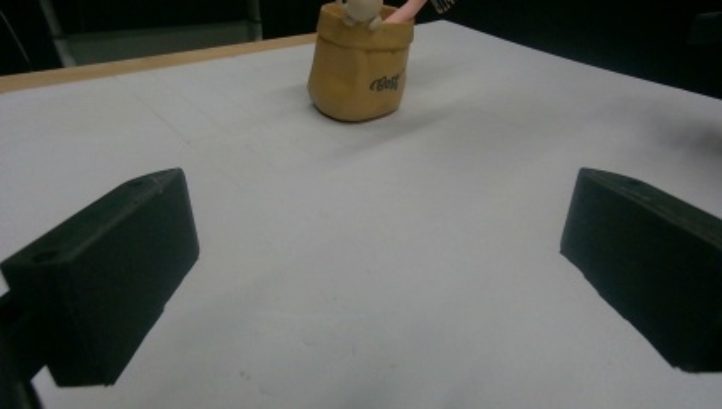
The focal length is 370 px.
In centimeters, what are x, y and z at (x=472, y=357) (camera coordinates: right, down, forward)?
(4.6, 6.2, 15.2)

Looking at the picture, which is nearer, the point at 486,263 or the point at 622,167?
the point at 486,263

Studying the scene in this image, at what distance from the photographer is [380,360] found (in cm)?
14.7

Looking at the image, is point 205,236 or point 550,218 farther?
point 550,218

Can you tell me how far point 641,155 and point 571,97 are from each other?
0.120 m

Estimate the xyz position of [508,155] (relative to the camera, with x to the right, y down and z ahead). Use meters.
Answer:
(0.116, -0.039, 0.291)

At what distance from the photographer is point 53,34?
126.0cm

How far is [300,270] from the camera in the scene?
0.589 ft

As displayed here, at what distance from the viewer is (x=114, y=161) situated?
0.234m

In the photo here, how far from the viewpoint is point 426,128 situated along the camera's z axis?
31.5 cm

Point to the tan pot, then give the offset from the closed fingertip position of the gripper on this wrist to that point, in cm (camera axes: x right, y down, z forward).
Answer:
(360,65), offset (-0.6, -10.0, 17.0)

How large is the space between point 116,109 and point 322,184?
0.186m

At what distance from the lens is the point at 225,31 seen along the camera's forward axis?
165.8 centimetres

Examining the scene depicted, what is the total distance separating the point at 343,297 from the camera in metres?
0.169

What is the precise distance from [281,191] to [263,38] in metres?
1.760

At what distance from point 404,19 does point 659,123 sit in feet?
0.936

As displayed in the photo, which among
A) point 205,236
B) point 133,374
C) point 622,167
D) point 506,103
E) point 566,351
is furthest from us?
point 506,103

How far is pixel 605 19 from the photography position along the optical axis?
555 millimetres
